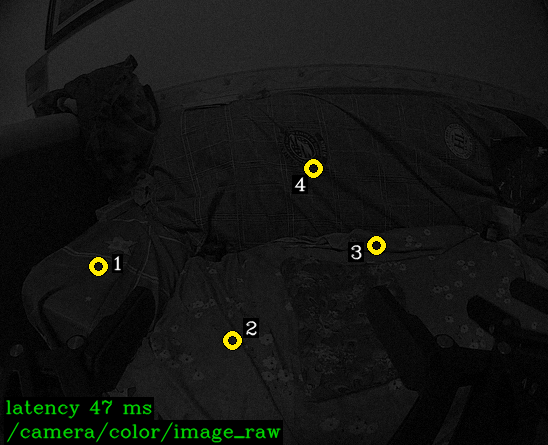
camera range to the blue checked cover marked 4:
0.68 metres
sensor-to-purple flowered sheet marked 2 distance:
0.40 metres
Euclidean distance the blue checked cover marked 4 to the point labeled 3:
0.27 metres
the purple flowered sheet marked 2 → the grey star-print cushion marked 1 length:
0.35 metres
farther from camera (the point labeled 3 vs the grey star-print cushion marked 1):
the point labeled 3
